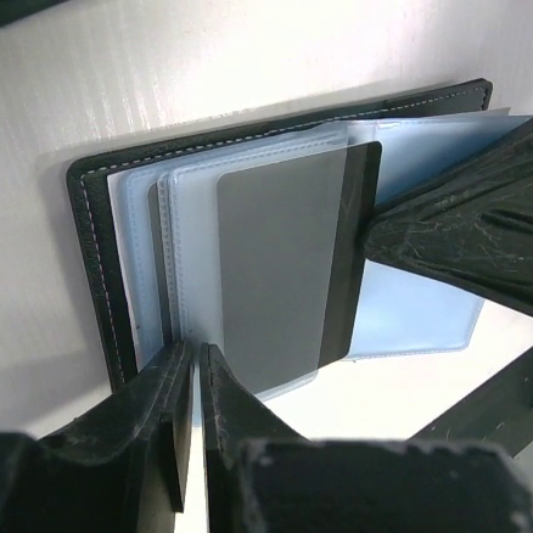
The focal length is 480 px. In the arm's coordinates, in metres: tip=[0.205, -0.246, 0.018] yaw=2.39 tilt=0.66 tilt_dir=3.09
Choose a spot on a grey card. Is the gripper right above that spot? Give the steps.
Grey card: at (278, 209)
Where the gripper would land: (176, 330)
Gap right in the image ≈ 0.030 m
Gap up in the image ≈ 0.040 m
Image right, in the arm's axes = (cos(yaw), sin(yaw)) = (cos(2.39), sin(2.39)) = (-0.731, 0.683)
Image up, in the arm's axes = (-sin(yaw), cos(yaw)) = (-0.683, -0.731)
Move = gap right × image right + gap up × image up = 0.030 × (-0.731, 0.683) + 0.040 × (-0.683, -0.731) = (-0.049, -0.009) m
New position = tip + move = (0.205, -0.246) + (-0.049, -0.009) = (0.156, -0.255) m
Distance to move = √((-0.049)² + (-0.009)²) = 0.050 m
Lined up (within 0.02 m)? 0.050 ≥ 0.02, so no
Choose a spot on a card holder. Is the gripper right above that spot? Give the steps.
Card holder: at (88, 173)
Where the gripper would land: (176, 330)
Gap right in the image ≈ -0.025 m
Gap up in the image ≈ 0.056 m
Image right, in the arm's axes = (cos(yaw), sin(yaw)) = (cos(2.39), sin(2.39)) = (-0.731, 0.683)
Image up, in the arm's axes = (-sin(yaw), cos(yaw)) = (-0.683, -0.731)
Move = gap right × image right + gap up × image up = -0.025 × (-0.731, 0.683) + 0.056 × (-0.683, -0.731) = (-0.020, -0.058) m
New position = tip + move = (0.205, -0.246) + (-0.020, -0.058) = (0.185, -0.304) m
Distance to move = √((-0.020)² + (-0.058)²) = 0.061 m
Lined up (within 0.02 m)? 0.061 ≥ 0.02, so no
